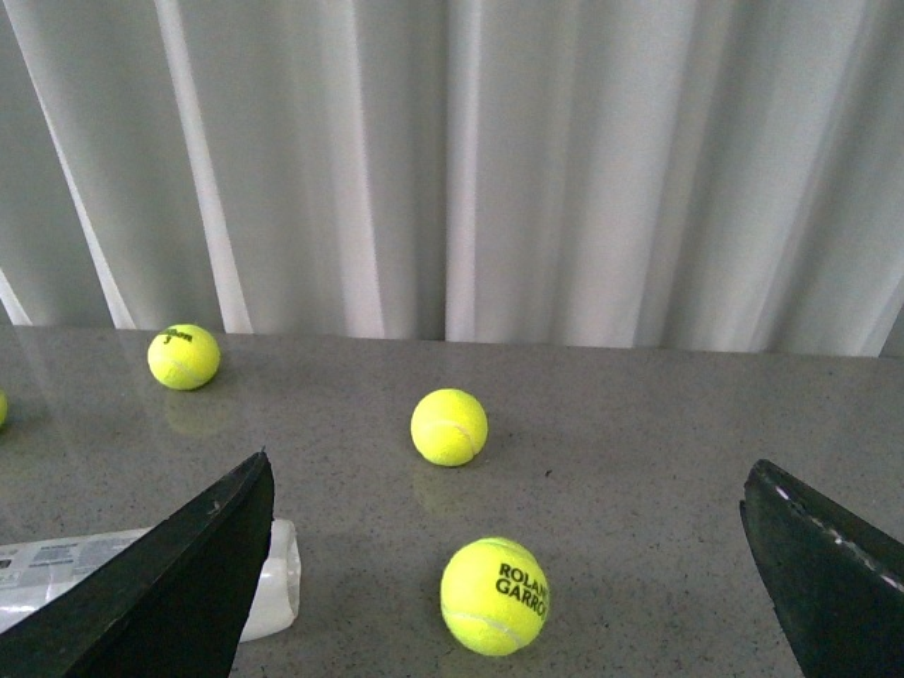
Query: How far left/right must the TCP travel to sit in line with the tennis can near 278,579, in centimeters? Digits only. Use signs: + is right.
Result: -10.8
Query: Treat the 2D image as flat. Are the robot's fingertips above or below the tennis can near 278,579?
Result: above
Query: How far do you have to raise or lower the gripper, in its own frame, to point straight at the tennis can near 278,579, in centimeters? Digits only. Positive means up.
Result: -20.8
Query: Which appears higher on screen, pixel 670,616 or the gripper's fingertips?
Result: the gripper's fingertips
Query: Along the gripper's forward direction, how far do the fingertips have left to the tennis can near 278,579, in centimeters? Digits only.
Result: 13.5
